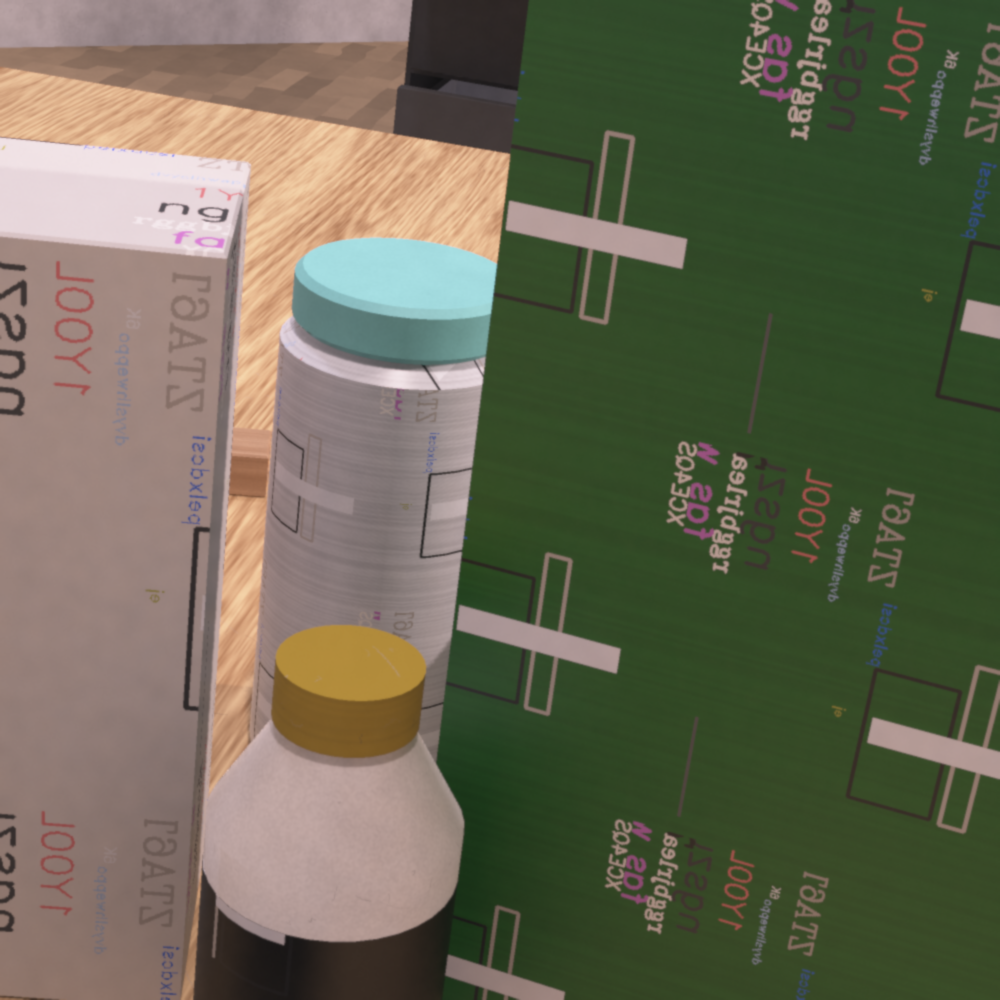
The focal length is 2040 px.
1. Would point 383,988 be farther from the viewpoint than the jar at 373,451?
No
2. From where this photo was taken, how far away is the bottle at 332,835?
The bottle at 332,835 sits about 397 mm away.
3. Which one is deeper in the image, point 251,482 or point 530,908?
Point 251,482 lies farther out.
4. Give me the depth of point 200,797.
Close to 495 mm.
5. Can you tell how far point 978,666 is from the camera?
It's 398 mm away.
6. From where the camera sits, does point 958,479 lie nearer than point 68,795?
Yes
